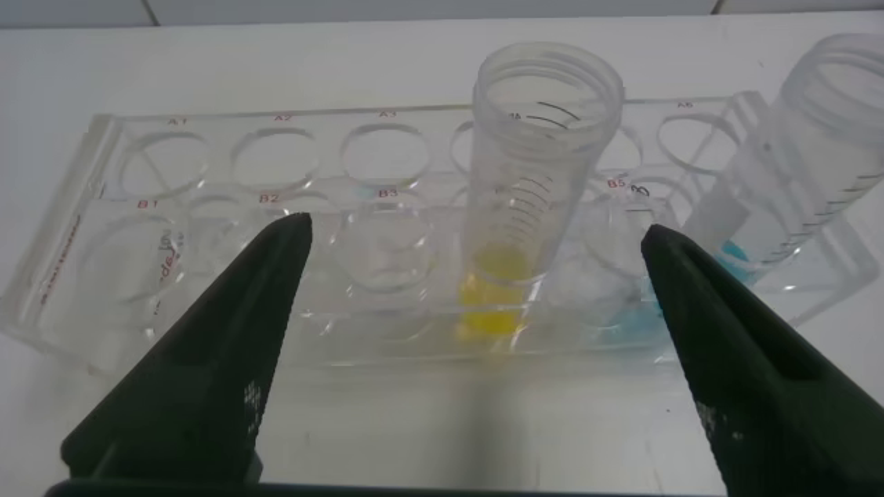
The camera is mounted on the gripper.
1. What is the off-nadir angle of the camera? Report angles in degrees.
33 degrees
